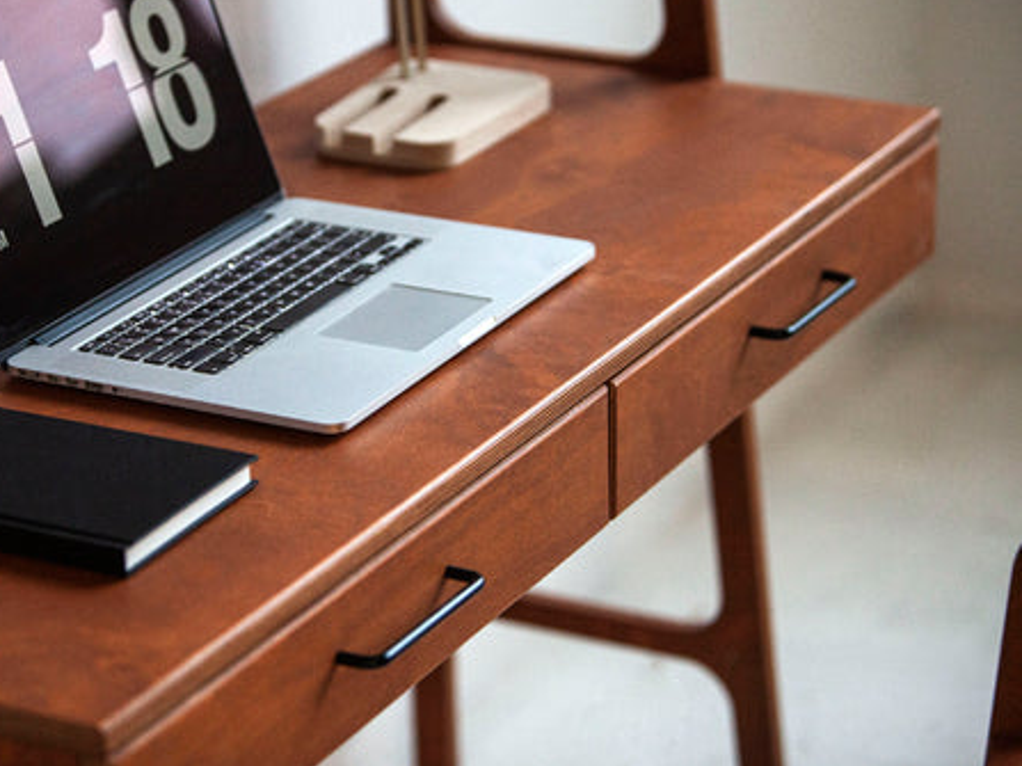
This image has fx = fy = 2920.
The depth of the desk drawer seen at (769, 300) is 6.7 ft.
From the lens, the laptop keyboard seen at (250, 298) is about 6.3 ft away.
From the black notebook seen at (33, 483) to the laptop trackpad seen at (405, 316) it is 1.0 ft.
